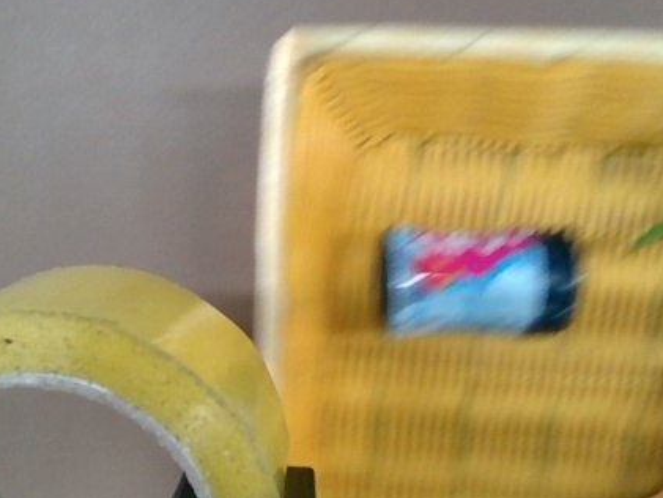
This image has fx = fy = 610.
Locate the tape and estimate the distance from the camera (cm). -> column 38, row 424, 30.5 centimeters
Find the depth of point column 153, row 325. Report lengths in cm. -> 12.7 centimeters, roughly.
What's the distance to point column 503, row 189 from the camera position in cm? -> Estimated at 29.7 centimeters.
